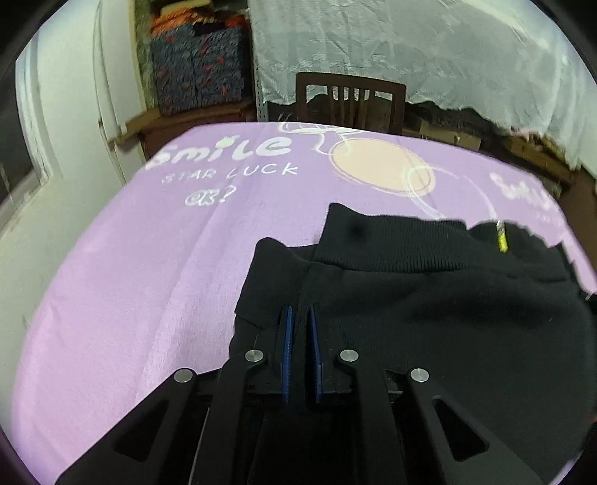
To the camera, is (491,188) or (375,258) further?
(491,188)

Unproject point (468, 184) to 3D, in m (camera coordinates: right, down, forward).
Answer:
(0.253, -0.104, 0.262)

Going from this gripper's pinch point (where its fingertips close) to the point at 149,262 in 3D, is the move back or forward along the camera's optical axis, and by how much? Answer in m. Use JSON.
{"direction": "forward", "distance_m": 0.034}

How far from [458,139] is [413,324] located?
1079 millimetres

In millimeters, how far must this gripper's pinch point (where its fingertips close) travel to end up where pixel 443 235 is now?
108

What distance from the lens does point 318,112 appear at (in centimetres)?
69.6

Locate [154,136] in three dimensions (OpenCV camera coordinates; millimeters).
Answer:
(-708, -578, 853)

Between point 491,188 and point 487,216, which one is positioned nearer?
point 487,216

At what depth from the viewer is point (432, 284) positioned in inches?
4.53

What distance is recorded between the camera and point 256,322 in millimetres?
112

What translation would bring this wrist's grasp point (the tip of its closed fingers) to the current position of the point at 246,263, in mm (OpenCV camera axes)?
(-38, -28, 34)

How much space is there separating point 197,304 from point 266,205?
11.4 centimetres

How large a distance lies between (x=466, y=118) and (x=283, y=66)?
0.79 metres

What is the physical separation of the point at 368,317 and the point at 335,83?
25.81 inches

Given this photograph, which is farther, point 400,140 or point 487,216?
point 400,140

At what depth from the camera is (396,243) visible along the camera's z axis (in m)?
0.13

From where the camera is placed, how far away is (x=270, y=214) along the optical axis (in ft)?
0.67

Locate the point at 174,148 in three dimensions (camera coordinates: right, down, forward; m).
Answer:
(-0.213, -0.181, 0.320)

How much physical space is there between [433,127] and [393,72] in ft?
1.03

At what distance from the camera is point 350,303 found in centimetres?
11.6

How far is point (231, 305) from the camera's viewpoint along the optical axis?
0.14m

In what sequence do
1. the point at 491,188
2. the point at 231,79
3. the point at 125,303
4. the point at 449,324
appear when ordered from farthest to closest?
the point at 231,79
the point at 491,188
the point at 125,303
the point at 449,324

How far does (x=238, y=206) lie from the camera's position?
0.21m

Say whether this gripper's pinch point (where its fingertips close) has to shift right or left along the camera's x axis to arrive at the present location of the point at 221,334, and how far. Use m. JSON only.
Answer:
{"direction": "left", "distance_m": 0.046}

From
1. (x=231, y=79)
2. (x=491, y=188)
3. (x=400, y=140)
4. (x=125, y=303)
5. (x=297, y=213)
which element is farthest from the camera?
(x=231, y=79)

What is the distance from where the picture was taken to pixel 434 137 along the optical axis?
788mm

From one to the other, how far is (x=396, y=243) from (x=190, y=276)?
0.473ft
